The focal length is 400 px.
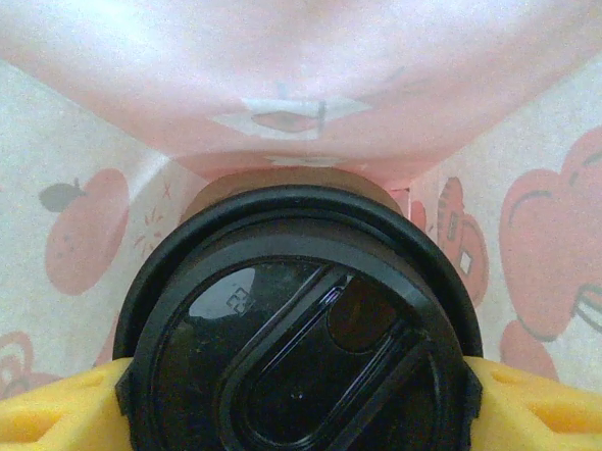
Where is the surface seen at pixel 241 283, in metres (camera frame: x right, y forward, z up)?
(-0.012, 0.081, -0.012)

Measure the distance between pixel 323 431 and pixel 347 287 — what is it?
0.100 feet

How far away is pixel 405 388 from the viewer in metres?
0.081

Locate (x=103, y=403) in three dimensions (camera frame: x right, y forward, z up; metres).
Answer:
(-0.035, 0.070, -0.032)

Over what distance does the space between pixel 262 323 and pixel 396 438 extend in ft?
0.120

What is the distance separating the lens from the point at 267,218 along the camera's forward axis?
3.54 inches

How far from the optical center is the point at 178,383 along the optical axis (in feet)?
0.268

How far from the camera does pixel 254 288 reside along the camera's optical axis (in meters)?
0.081

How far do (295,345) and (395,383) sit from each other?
0.070 feet

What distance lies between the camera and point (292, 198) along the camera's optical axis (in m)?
0.090

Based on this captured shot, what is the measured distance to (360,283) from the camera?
3.18 inches

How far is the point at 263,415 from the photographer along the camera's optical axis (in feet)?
0.274

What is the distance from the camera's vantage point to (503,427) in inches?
2.67

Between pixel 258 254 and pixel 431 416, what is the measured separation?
4.8 centimetres

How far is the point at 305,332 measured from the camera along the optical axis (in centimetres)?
8.1

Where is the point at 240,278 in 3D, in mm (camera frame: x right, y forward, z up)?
(-12, 81, -11)

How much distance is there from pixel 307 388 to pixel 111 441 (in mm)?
38

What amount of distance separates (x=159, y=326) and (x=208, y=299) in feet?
0.036
